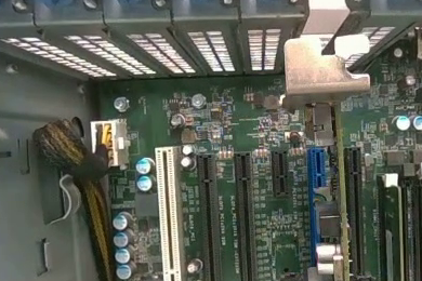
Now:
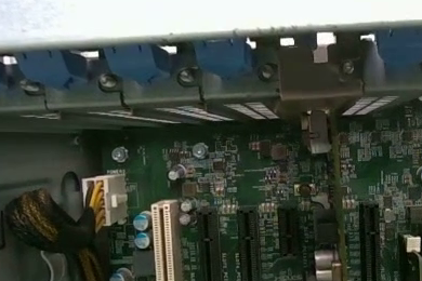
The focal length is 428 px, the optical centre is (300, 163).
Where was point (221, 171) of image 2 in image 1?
[218, 120]
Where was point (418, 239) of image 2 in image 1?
[395, 175]
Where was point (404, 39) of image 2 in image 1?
out of view
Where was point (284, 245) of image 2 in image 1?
[277, 185]
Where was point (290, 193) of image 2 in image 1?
[281, 140]
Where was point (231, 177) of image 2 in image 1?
[227, 126]
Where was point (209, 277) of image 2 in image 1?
[207, 217]
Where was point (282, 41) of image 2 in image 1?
out of view
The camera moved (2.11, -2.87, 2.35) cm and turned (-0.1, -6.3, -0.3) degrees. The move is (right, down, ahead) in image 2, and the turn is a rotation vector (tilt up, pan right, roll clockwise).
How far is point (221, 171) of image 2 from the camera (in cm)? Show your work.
Same point in image 1: (218, 120)
Lens distortion: small
Corrected for the turn = (218, 120) rotated by (0.1, 6.3, 0.3) degrees = (266, 120)
Parallax in y = 120 - 171 = -51 px
Pixels from centre = 120 - 163 = -43 px
Depth = (focal length * move down - pixels from centre * move ahead) / parallax = (428 * (-2.87) - (-43) * 2.35) / (-51) = (-1228.36 - (-101.05)) / (-51) = -1127.31 / (-51) = 22.1 cm
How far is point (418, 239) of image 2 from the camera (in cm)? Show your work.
Same point in image 1: (395, 175)
Lens distortion: small
Corrected for the turn = (395, 175) rotated by (0.1, 6.3, 0.3) degrees = (446, 175)
Parallax in y = 175 - 239 = -64 px
Pixels from centre = 175 - 163 = 12 px
Depth = (focal length * move down - pixels from centre * move ahead) / parallax = (428 * (-2.87) - 12 * 2.35) / (-64) = (-1228.36 - 28.2) / (-64) = -1256.56 / (-64) = 19.6 cm
